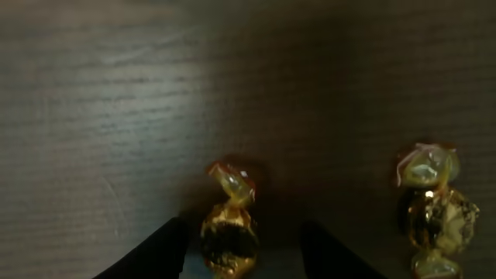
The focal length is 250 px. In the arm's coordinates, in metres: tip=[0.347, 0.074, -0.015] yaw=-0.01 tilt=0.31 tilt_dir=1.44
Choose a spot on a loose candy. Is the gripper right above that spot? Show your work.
Loose candy: pixel (229, 232)
Where the gripper would land: (247, 219)
Error right in the picture ≈ -0.007 m
Error up in the picture ≈ 0.003 m
Picture right, in the arm's axes = (cos(yaw), sin(yaw)) = (cos(-0.01), sin(-0.01)) = (1.000, -0.010)
Picture up, in the arm's axes = (-sin(yaw), cos(yaw)) = (0.010, 1.000)
Move = error right × picture right + error up × picture up = -0.007 × (1.000, -0.010) + 0.003 × (0.010, 1.000) = (-0.007, 0.003) m
New position = tip + move = (0.347, 0.074) + (-0.007, 0.003) = (0.340, 0.077) m
Distance to move = √((-0.007)² + 0.003²) = 0.008 m
Lined up (within 0.02 m)? 0.008 < 0.02, so yes
